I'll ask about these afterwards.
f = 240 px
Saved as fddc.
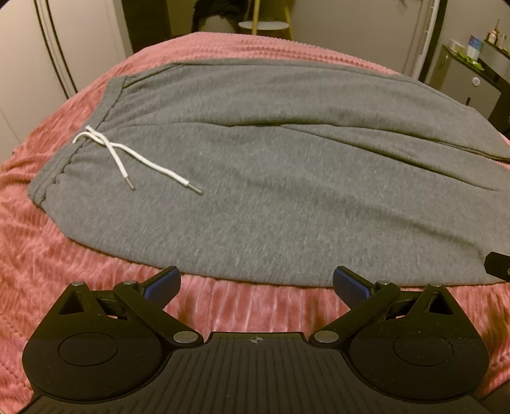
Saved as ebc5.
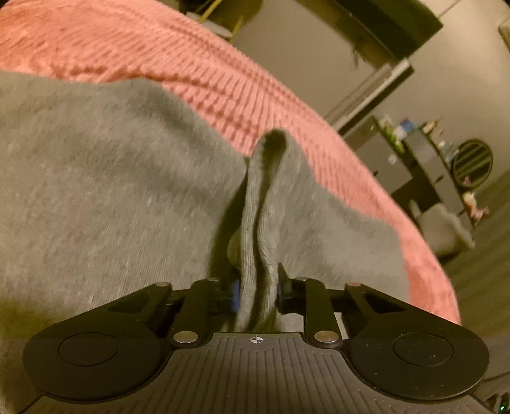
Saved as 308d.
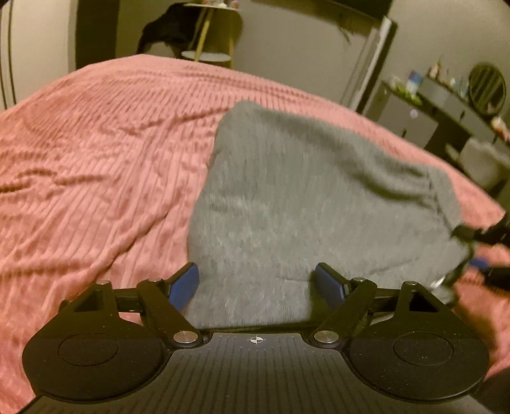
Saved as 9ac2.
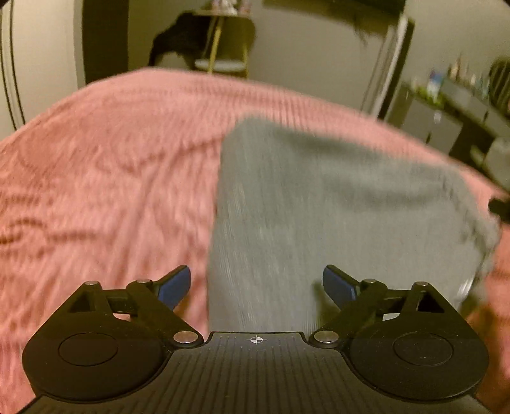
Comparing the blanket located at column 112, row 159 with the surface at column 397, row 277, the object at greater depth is the blanket located at column 112, row 159.
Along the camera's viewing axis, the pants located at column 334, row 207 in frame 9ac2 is 8.9 inches out.
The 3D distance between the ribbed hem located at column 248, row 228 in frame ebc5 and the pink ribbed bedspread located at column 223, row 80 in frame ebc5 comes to 11.0 inches.
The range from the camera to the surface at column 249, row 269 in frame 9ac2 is 6.6 inches.
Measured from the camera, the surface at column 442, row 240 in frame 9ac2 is 7.6 inches away.
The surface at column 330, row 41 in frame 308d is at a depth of 55.8 inches.
